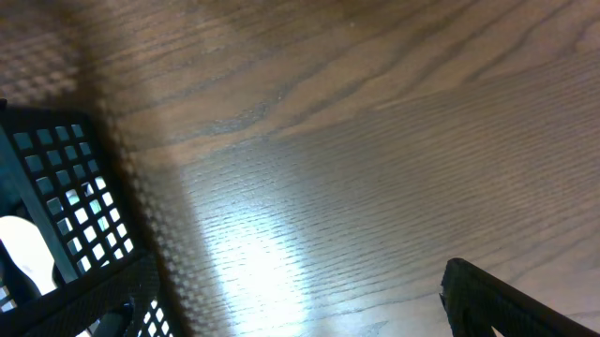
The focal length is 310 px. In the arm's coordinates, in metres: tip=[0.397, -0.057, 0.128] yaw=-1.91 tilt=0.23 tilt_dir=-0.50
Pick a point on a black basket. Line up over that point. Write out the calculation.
Black basket: pixel (54, 157)
Going straight down, the gripper lands at: (291, 175)
Gap right in the image ≈ -0.135 m
Gap up in the image ≈ 0.024 m
Image right, in the arm's axes = (cos(yaw), sin(yaw)) = (cos(-1.91), sin(-1.91)) = (-0.333, -0.943)
Image up, in the arm's axes = (-sin(yaw), cos(yaw)) = (0.943, -0.333)
Move = gap right × image right + gap up × image up = -0.135 × (-0.333, -0.943) + 0.024 × (0.943, -0.333) = (0.068, 0.119) m
New position = tip + move = (0.397, -0.057) + (0.068, 0.119) = (0.465, 0.062) m
Length of the move = √(0.068² + 0.119²) = 0.137 m
Already lined up (within 0.02 m)? 0.137 ≥ 0.02, so no
